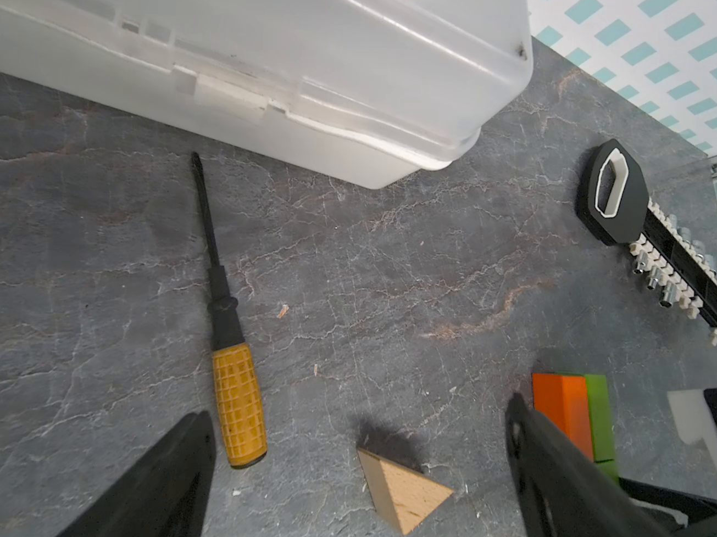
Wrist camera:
Gripper needs to face the tan triangle. What's the shift across and up/down? In centimeters, please. Digits only. Use signs: + is right and down. (2.4, 12.8)
What forward distance along the gripper's axis separates the fingertips from the tan triangle? In centimeters, please. Digits only. 6.0
Along the viewing direction, how far away is the yellow-handled screwdriver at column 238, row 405? In centimeters, please. Digits only. 18.4
Give the lateral move that would center the gripper on the yellow-handled screwdriver. In centimeters, please. Digits only. Positive means right. -5.9
